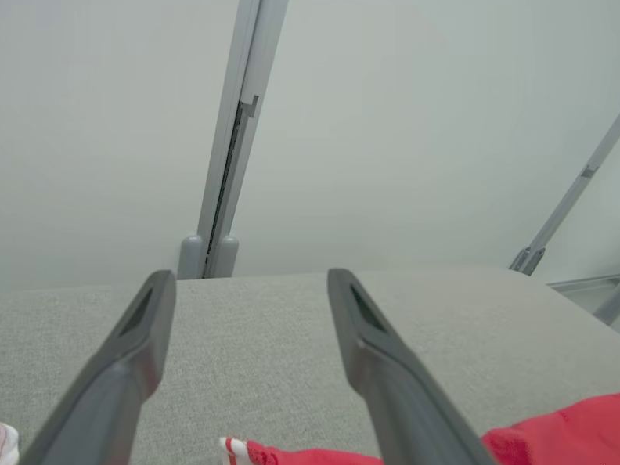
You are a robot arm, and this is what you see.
Prompt: is the spot at column 337, row 43 further away than 90 centimeters from cam
[a] Yes [b] No
Response: b

Prompt: Please identify which of the garment at column 590, row 455 and the spot at column 615, row 351 is nearest the camera.
[a] the garment at column 590, row 455 [b] the spot at column 615, row 351
Response: a

Prompt: How far back from the lens is the spot at column 476, row 22?
[a] 113 centimeters [b] 72 centimeters
Response: b

Prompt: At what distance from the camera does the spot at column 254, row 261 appear?
[a] 37 centimeters [b] 167 centimeters [c] 17 centimeters [d] 79 centimeters
Response: d

Prompt: Distance between the spot at column 254, row 261 and the garment at column 590, row 455 please
[a] 122 centimeters [b] 60 centimeters
Response: b

